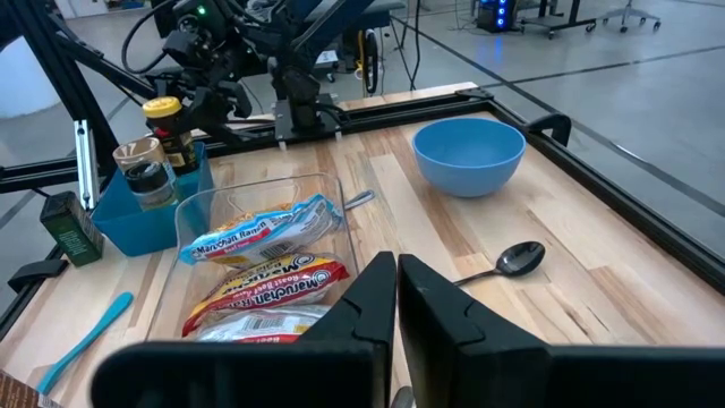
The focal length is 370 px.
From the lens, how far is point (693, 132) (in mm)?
2339

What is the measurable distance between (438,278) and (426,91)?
0.828m

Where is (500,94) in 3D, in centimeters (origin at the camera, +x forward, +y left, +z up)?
(311.3, -116.4, 94.2)

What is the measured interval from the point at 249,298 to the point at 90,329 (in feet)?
0.742

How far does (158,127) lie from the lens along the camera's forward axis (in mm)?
503

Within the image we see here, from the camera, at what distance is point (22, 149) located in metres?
3.078

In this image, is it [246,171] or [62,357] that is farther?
[246,171]

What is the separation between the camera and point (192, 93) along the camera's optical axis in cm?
56.0

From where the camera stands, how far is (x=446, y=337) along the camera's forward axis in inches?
2.42

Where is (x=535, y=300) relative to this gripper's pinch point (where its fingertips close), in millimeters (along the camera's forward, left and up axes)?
(260, -163, -77)

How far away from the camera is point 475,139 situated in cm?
56.0

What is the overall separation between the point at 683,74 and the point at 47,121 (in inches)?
229.37

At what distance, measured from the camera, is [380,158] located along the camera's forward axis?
24.99 inches

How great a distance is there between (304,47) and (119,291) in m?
0.461

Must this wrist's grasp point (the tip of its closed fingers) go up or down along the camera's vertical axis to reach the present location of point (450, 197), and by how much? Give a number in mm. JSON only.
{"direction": "up", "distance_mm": 30}

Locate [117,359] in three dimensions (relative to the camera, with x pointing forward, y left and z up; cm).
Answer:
(3.4, 2.3, -1.4)

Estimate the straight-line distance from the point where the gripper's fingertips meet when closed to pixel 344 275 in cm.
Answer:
23.1

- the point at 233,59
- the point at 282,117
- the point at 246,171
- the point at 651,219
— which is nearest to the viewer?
the point at 651,219

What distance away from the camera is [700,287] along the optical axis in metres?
0.363

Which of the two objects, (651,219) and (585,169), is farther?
(585,169)

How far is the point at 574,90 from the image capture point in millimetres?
3035

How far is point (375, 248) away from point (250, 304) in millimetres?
187

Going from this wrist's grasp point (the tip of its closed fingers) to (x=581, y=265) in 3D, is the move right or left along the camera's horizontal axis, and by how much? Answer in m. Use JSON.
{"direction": "right", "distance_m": 0.229}

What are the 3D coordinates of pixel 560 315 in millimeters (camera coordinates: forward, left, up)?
(352, -190, -106)

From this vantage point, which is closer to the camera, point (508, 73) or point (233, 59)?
point (233, 59)

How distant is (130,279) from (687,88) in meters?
3.839

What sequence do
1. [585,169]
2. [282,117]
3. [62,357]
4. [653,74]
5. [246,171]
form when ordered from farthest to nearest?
1. [653,74]
2. [282,117]
3. [246,171]
4. [585,169]
5. [62,357]
